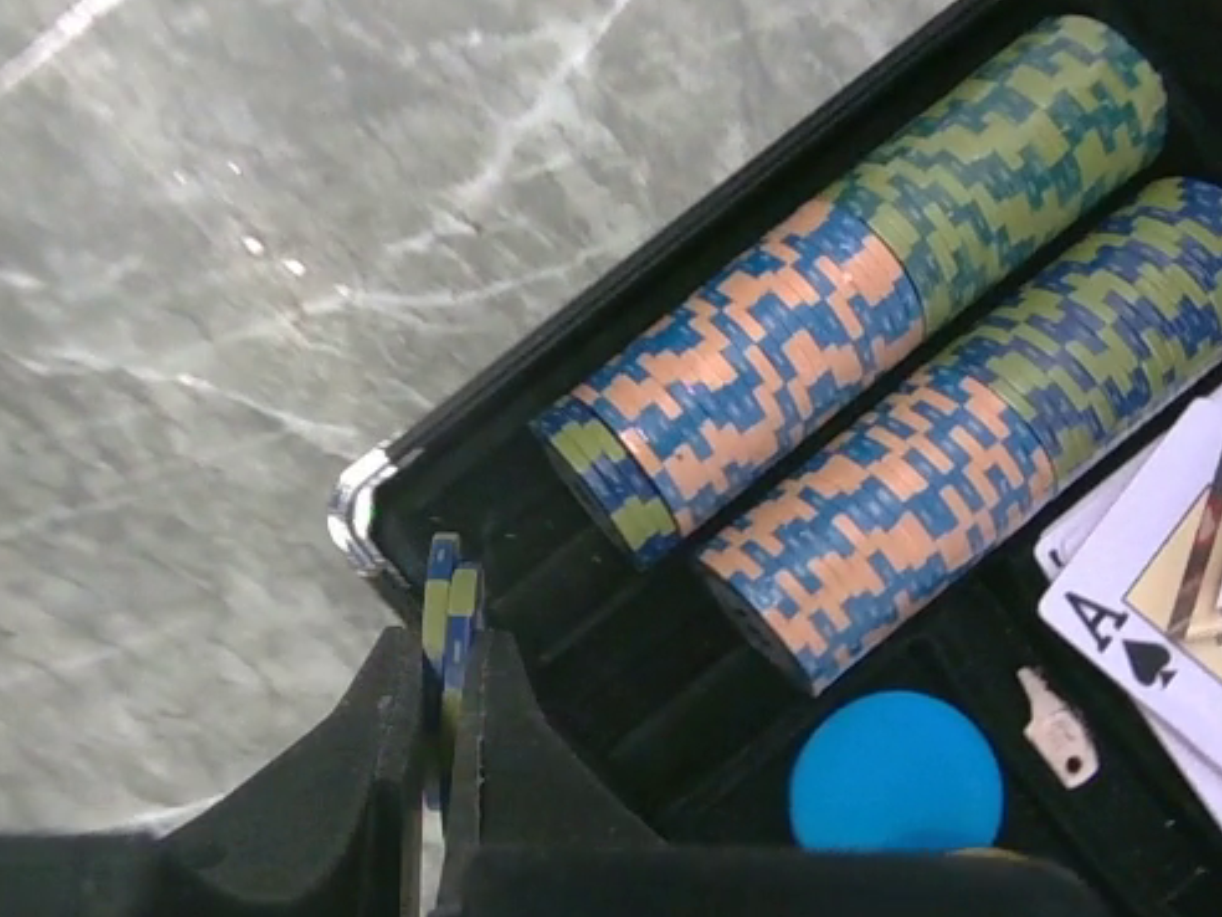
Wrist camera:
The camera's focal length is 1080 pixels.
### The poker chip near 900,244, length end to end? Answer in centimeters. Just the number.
14.6

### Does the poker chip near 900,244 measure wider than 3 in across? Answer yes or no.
no

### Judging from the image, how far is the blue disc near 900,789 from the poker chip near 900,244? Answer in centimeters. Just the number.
12.2

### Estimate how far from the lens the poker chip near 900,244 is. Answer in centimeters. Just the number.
21.6

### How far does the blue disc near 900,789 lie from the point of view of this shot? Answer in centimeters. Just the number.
24.7

